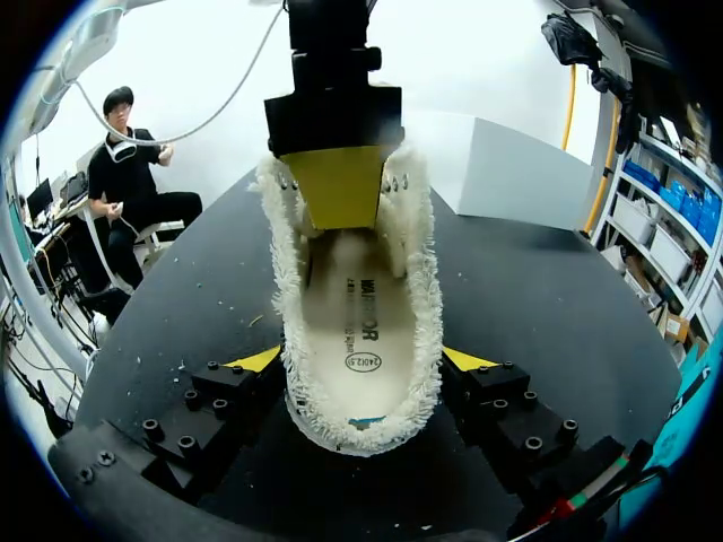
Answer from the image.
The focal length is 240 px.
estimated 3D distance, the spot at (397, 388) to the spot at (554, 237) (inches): 14.4
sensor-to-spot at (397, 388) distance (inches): 3.8
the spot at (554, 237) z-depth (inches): 11.5
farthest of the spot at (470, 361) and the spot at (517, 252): spot at (517, 252)
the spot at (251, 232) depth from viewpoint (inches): 9.6
